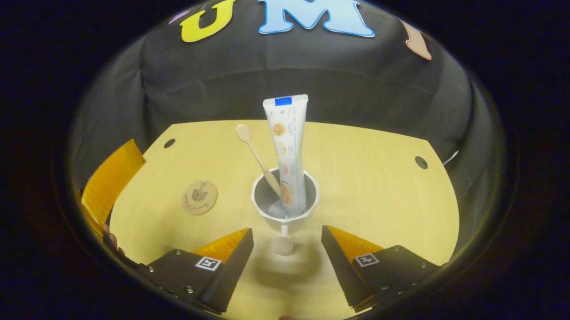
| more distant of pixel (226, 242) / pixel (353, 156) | Pixel (353, 156) |
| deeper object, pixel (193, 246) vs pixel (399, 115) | Pixel (399, 115) |
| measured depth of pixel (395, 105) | 348 millimetres |
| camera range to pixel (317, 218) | 225 millimetres |
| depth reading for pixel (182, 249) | 165 millimetres |
